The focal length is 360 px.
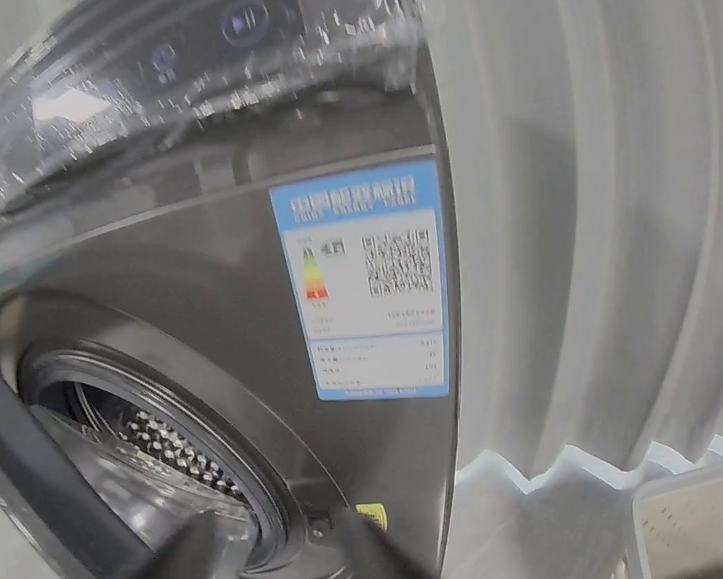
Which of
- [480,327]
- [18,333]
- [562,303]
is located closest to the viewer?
[18,333]

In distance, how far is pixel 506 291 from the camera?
2.167 feet

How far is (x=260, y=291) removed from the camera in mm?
168

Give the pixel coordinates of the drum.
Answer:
(162, 445)

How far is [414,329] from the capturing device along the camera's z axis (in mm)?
167

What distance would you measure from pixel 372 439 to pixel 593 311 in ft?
1.91

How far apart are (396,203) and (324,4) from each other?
0.08m

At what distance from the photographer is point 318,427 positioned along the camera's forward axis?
20.0 cm

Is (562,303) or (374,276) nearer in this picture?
(374,276)

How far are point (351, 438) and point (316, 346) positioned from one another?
6.6 cm

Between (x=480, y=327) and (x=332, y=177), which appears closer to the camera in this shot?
(x=332, y=177)

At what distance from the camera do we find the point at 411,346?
0.560ft

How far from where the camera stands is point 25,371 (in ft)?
0.80

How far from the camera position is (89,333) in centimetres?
20.3

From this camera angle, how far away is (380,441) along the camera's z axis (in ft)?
0.65

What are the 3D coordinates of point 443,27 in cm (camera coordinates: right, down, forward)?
(13.4, -37.4, 46.5)

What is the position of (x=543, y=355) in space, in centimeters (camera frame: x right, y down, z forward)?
(33.8, 11.3, 64.2)

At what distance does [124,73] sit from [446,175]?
0.481 ft
